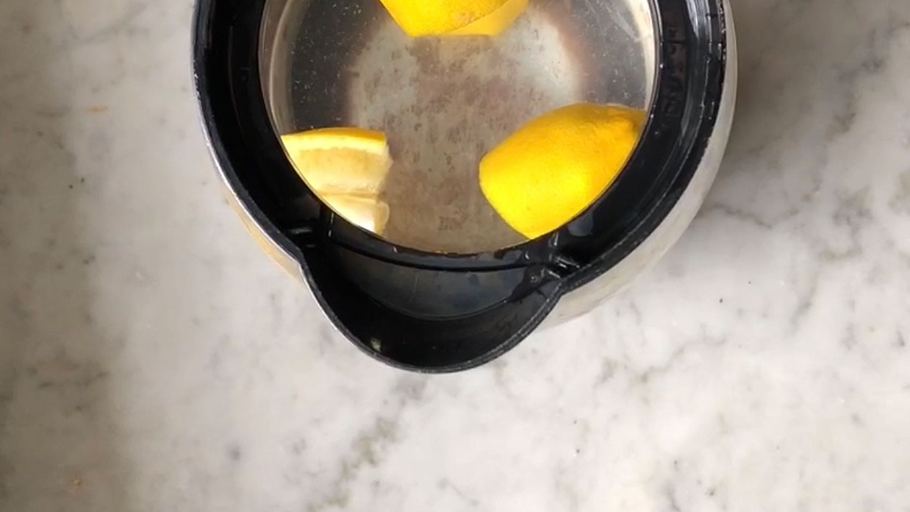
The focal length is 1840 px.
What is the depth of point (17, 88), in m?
0.59
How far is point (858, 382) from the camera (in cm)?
55.7
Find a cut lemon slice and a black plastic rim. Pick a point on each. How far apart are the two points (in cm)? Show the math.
Cut lemon slice: pixel (340, 160), depth ≈ 52.1 cm
Black plastic rim: pixel (384, 269), depth ≈ 49.2 cm
Offset across the image ≈ 3.3 cm
Depth offset = 52.1 − 49.2 = 2.9 cm
Total distance = √(offset across the image² + depth offset²) = √(3.3² + 2.9²) = 4.4 cm
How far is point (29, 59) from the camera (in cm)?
58.7
